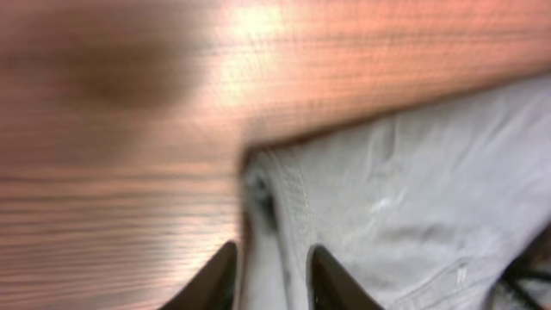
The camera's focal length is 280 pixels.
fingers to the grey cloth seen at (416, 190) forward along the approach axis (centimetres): 10.3
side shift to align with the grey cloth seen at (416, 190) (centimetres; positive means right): +10.4
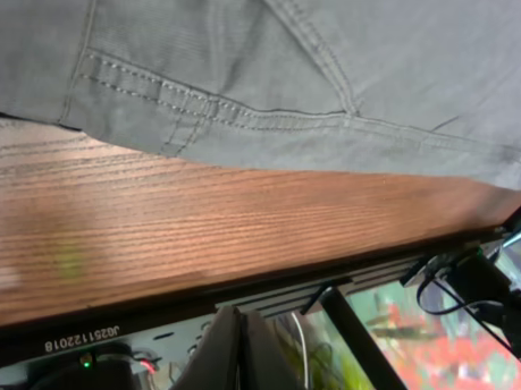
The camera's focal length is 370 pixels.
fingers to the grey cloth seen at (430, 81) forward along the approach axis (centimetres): 17.5
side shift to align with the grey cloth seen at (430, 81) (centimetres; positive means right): +12.3
